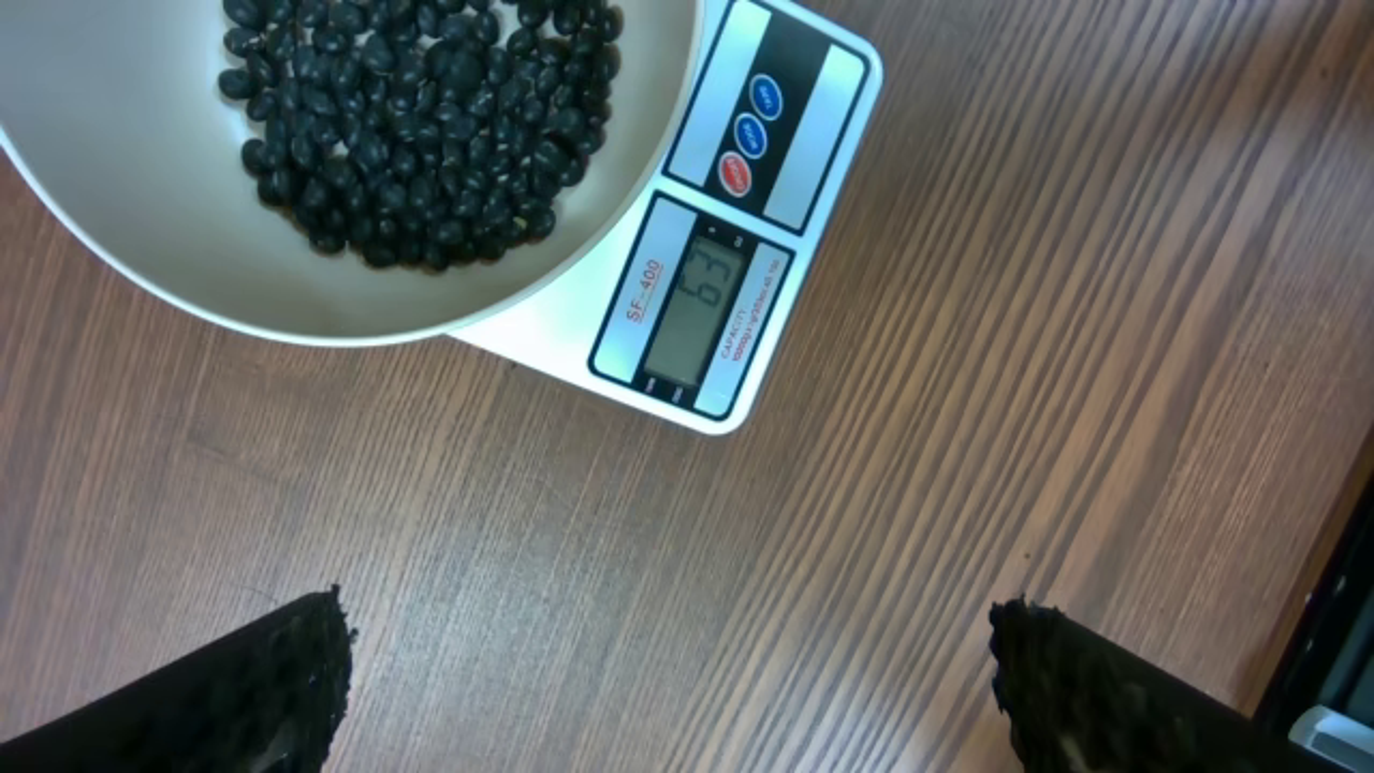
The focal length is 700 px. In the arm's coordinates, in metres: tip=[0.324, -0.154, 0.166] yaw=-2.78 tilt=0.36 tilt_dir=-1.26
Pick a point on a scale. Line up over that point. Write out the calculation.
Scale: at (655, 325)
Where the gripper would land: (678, 432)
Offset right in the image ≈ -0.009 m
Offset up in the image ≈ 0.042 m
Image right, in the arm's axes = (cos(yaw), sin(yaw)) = (cos(-2.78), sin(-2.78)) = (-0.935, -0.354)
Image up, in the arm's axes = (-sin(yaw), cos(yaw)) = (0.354, -0.935)
Move = offset right * image right + offset up * image up = -0.009 * (-0.935, -0.354) + 0.042 * (0.354, -0.935) = (0.023, -0.036) m
New position = tip + move = (0.324, -0.154) + (0.023, -0.036) = (0.347, -0.190) m
Distance to move = sqrt(0.023^2 + (-0.036)^2) = 0.043 m
Lined up before moving (within 0.02 m)? 0.043 >= 0.02, so no
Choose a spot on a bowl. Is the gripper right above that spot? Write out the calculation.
Bowl: at (125, 132)
Where the gripper would land: (678, 432)
Offset right in the image ≈ -0.149 m
Offset up in the image ≈ 0.093 m
Image right, in the arm's axes = (cos(yaw), sin(yaw)) = (cos(-2.78), sin(-2.78)) = (-0.935, -0.354)
Image up, in the arm's axes = (-sin(yaw), cos(yaw)) = (0.354, -0.935)
Move = offset right * image right + offset up * image up = -0.149 * (-0.935, -0.354) + 0.093 * (0.354, -0.935) = (0.172, -0.034) m
New position = tip + move = (0.324, -0.154) + (0.172, -0.034) = (0.496, -0.188) m
Distance to move = sqrt(0.172^2 + (-0.034)^2) = 0.175 m
Lined up (within 0.02 m)? 0.175 >= 0.02, so no
